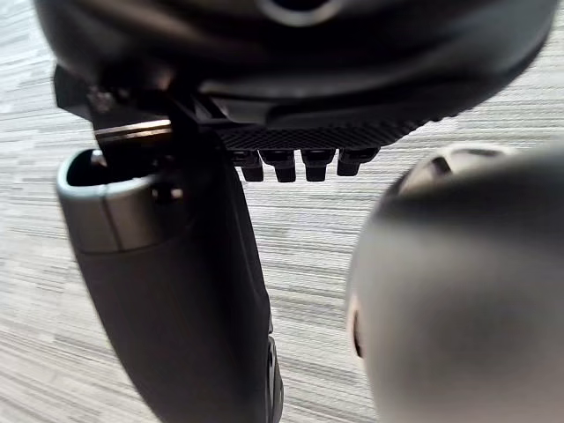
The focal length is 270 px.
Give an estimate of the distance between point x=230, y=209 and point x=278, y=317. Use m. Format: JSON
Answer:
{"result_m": 0.591}
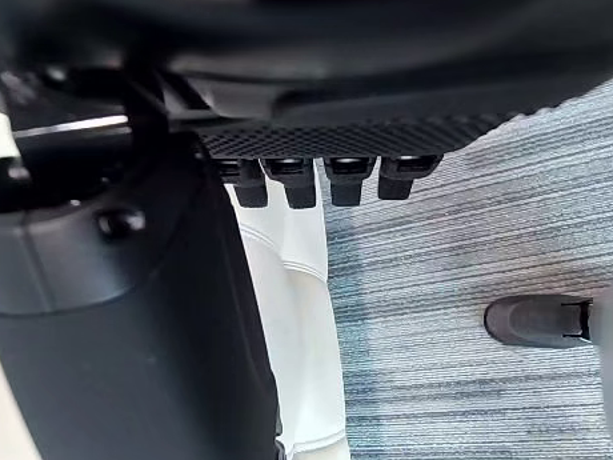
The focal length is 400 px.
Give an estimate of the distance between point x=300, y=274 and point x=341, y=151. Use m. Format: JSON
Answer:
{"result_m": 0.319}
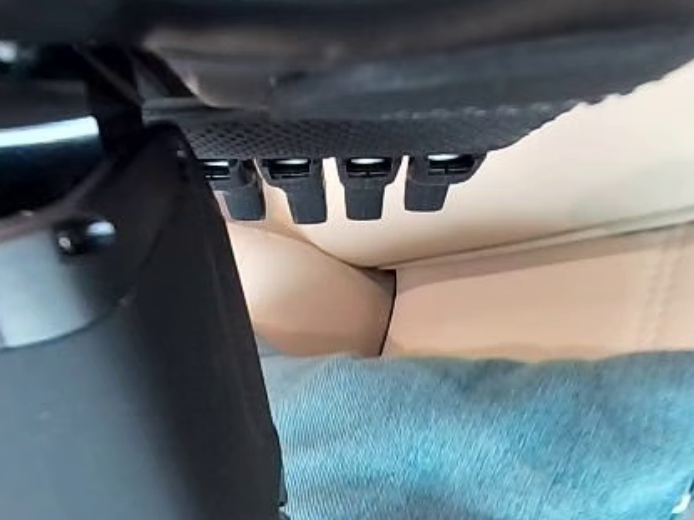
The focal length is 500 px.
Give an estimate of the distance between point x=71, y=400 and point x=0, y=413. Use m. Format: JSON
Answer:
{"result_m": 0.008}
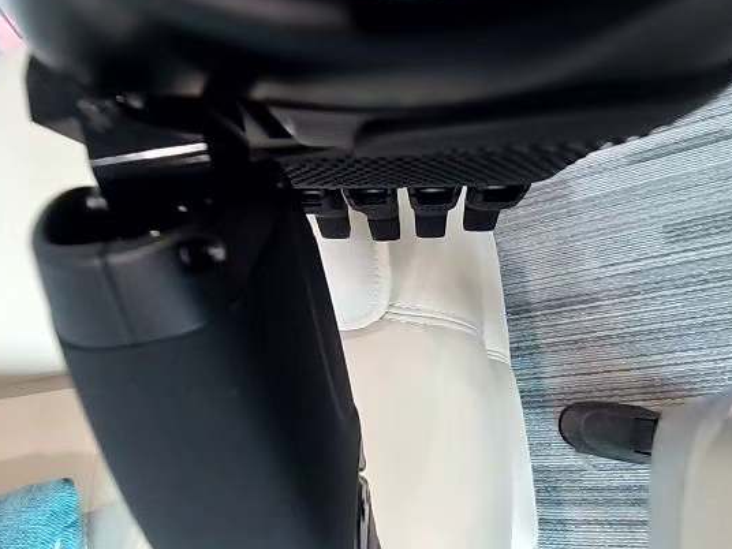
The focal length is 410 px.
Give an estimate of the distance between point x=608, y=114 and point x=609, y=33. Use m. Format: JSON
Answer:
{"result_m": 0.010}
